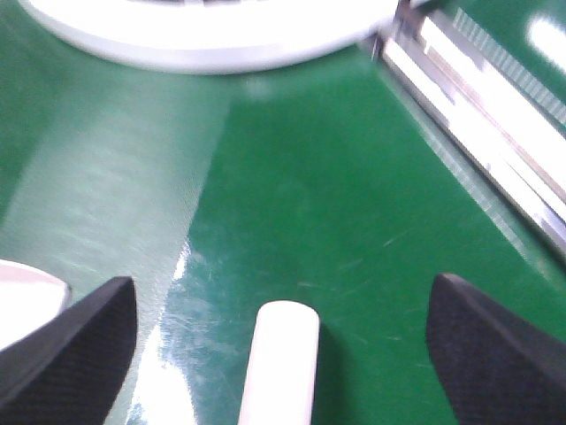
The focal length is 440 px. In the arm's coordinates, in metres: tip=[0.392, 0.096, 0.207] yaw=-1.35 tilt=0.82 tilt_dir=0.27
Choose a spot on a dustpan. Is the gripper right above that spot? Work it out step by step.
Dustpan: at (26, 297)
Going straight down, the gripper lands at: (290, 360)
Offset right in the image ≈ -0.200 m
Offset up in the image ≈ 0.050 m
Image right, in the arm's axes = (cos(yaw), sin(yaw)) = (cos(-1.35), sin(-1.35)) = (0.219, -0.976)
Image up, in the arm's axes = (-sin(yaw), cos(yaw)) = (0.976, 0.219)
Move = offset right × image right + offset up × image up = -0.200 × (0.219, -0.976) + 0.050 × (0.976, 0.219) = (0.005, 0.206) m
Goal = tip + move = (0.392, 0.096) + (0.005, 0.206) = (0.397, 0.302) m
Length of the move = √(0.005² + 0.206²) = 0.206 m
Lined up (within 0.02 m)? 0.206 ≥ 0.02, so no
